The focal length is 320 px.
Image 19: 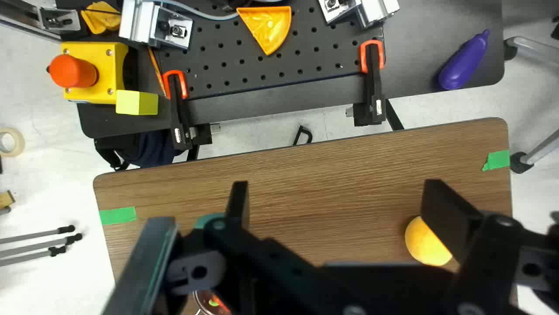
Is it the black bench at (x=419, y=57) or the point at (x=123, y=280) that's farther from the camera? black bench at (x=419, y=57)
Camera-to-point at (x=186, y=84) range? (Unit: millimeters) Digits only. 457
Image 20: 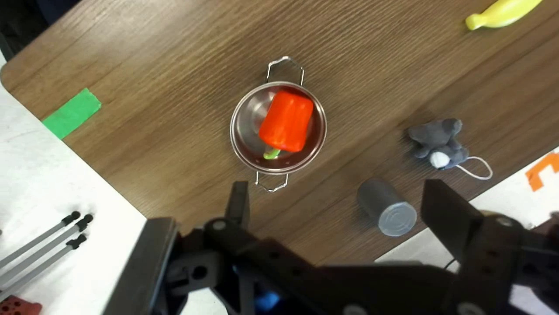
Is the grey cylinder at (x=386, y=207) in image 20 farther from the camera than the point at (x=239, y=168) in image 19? No.
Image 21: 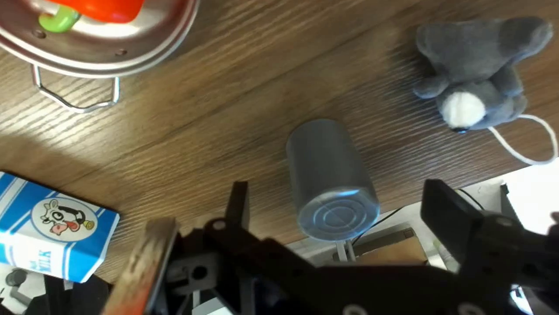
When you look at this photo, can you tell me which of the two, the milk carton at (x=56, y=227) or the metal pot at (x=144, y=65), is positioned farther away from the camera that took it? milk carton
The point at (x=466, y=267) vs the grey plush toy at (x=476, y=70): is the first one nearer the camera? Yes.
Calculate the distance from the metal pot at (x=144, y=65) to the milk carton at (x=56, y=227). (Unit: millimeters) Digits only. 134
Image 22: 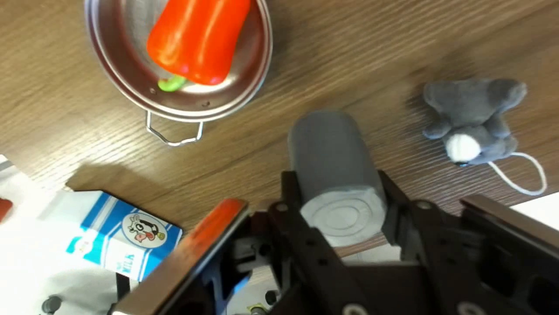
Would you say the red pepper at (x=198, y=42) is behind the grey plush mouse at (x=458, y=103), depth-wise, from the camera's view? No.
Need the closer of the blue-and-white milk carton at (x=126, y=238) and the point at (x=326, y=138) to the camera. point at (x=326, y=138)
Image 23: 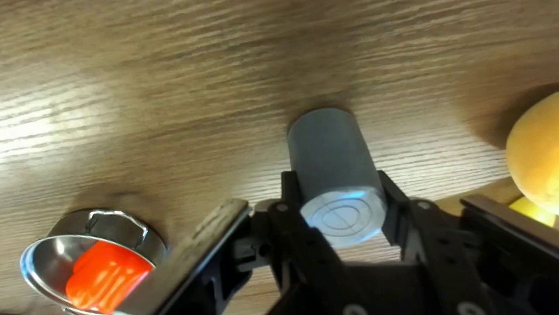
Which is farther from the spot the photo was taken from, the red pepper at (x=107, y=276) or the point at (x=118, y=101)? red pepper at (x=107, y=276)
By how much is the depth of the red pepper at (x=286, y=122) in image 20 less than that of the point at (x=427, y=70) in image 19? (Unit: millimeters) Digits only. 128
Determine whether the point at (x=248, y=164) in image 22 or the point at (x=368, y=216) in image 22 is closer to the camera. point at (x=368, y=216) in image 22
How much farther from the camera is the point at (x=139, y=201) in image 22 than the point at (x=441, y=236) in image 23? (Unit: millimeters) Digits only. 180
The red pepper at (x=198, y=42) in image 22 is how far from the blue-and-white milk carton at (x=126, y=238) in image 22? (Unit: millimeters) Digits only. 176
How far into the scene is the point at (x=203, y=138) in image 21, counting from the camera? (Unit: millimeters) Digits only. 201
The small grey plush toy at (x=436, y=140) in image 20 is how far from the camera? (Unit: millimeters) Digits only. 360
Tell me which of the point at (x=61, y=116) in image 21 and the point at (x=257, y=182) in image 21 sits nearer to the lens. point at (x=61, y=116) in image 21
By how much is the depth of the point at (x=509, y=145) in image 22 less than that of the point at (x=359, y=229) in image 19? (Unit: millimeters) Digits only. 270
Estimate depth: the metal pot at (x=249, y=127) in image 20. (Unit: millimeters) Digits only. 344
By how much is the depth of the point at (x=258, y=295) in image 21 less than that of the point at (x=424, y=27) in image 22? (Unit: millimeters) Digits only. 95
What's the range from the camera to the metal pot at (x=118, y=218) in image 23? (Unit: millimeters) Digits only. 219
